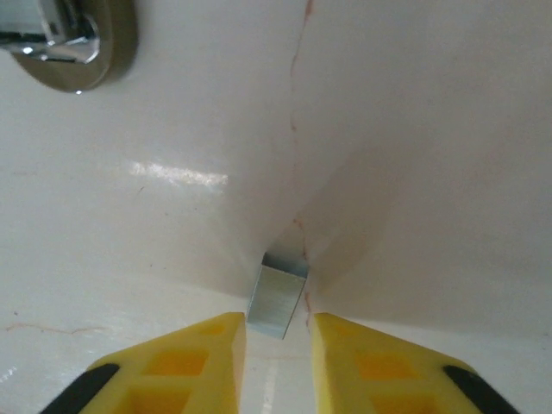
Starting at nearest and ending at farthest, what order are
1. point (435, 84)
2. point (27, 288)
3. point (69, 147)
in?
point (435, 84), point (69, 147), point (27, 288)

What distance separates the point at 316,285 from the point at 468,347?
4.7cm

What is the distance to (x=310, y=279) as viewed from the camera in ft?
0.31

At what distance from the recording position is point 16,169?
95 millimetres

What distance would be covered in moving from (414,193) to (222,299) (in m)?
0.06

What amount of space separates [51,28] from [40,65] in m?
0.01

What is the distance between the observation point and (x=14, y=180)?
97 mm

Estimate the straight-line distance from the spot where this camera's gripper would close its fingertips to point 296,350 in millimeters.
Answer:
21

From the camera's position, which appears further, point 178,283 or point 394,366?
point 178,283

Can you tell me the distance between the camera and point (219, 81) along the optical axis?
0.07m

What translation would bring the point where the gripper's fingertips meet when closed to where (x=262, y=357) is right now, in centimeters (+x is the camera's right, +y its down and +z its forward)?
(-0.5, 1.7, 2.0)

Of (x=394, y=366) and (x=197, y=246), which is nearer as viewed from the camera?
(x=394, y=366)

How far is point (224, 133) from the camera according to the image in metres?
0.08

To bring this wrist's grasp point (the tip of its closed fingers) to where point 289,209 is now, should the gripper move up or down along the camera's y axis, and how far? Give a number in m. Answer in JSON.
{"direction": "up", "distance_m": 0.033}

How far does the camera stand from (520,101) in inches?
2.52

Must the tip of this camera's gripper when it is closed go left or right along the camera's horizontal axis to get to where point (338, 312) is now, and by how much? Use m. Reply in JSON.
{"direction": "right", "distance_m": 0.017}

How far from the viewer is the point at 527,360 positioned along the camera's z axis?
0.09 metres

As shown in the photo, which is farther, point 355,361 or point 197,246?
point 197,246

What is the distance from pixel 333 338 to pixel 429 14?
67mm

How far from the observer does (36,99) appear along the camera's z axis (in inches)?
3.27

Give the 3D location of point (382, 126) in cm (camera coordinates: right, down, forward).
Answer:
(2.3, -1.7, 7.1)

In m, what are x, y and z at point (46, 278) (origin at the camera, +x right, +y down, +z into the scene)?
(-0.079, 0.024, 0.115)

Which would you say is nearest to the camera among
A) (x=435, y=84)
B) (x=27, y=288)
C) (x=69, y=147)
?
(x=435, y=84)

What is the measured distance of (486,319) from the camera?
9.0 cm

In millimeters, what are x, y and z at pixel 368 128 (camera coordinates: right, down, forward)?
(20, -17, 72)

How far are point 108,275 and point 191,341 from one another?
0.169 ft

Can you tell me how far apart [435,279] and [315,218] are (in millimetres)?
35
